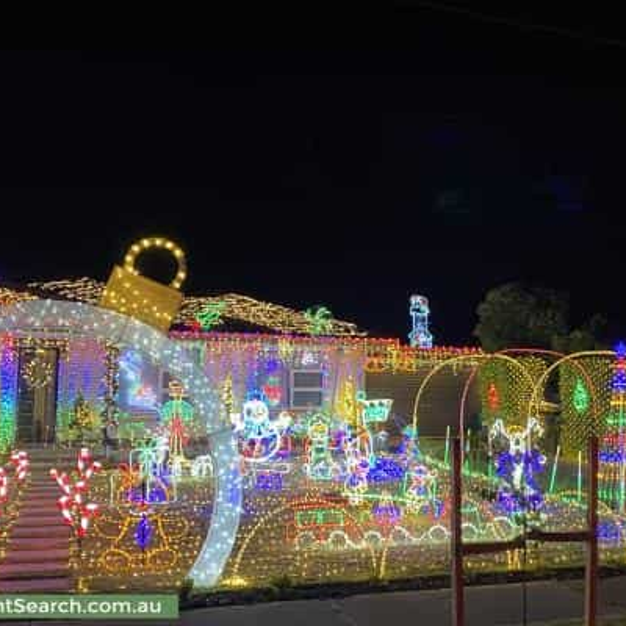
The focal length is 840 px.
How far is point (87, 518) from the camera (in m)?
8.117
